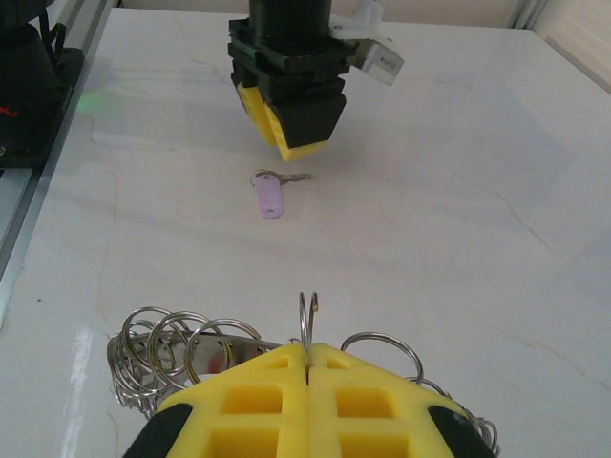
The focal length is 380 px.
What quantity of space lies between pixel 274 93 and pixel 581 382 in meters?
0.28

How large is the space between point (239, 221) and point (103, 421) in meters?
0.16

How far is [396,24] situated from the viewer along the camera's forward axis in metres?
0.61

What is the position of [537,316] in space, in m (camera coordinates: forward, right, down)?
(0.282, 0.178, 0.066)

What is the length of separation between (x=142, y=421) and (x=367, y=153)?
0.984 ft

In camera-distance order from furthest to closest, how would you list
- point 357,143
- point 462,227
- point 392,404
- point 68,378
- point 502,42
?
point 502,42
point 357,143
point 462,227
point 68,378
point 392,404

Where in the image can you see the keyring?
(182, 348)

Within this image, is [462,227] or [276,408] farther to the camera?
[462,227]

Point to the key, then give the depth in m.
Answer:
(272,199), 0.325 m

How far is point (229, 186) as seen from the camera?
1.088ft

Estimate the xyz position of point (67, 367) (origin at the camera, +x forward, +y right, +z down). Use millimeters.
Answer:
(221, -141, 83)

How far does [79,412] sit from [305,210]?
0.21m

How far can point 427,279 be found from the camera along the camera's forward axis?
292mm

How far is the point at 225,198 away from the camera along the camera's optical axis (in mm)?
322

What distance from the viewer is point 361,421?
2.38 inches

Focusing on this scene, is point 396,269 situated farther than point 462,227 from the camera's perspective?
No

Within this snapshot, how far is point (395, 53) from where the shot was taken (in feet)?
0.98

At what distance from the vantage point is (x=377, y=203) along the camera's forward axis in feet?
1.11

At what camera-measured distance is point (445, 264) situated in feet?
1.00
